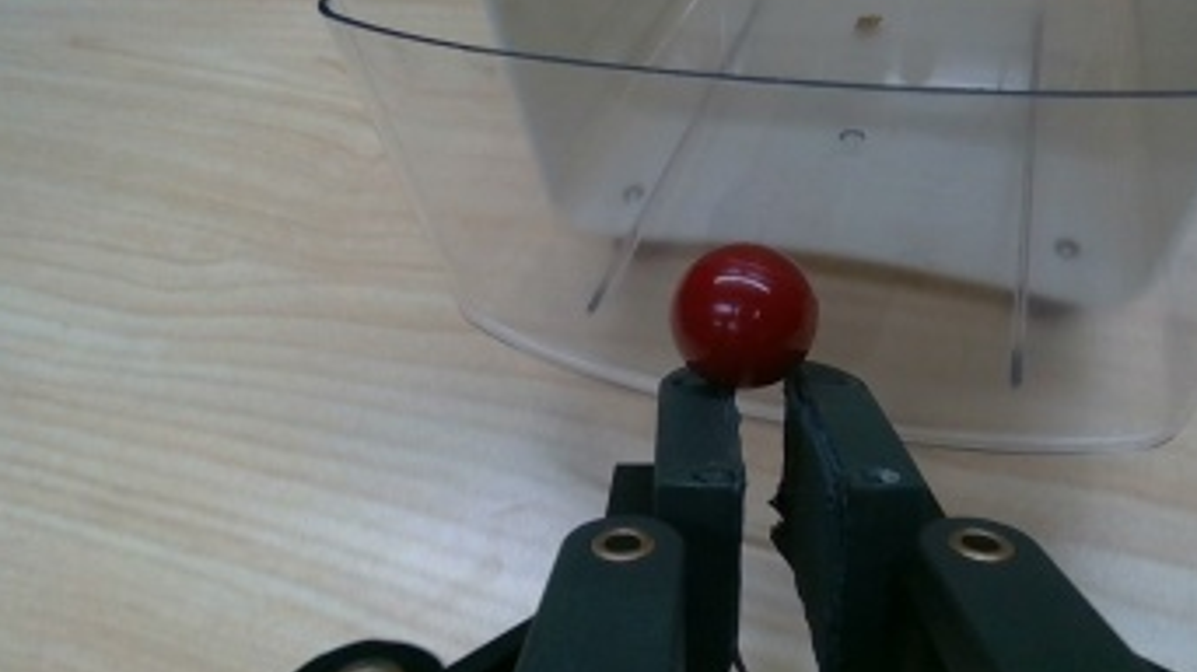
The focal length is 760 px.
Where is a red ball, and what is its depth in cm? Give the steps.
Location: (743, 309)
Edge pixels: (713, 378), (776, 253)
Apparent span = √((776 - 713)² + (378 - 253)²) = 140 px
True span ≈ 1.9 cm
Distance = focal length × true span / apparent span = 760 × 1.9 / 140 = 10.3 cm
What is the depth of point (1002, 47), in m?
0.24
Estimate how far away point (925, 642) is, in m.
0.07
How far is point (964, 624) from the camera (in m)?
0.06
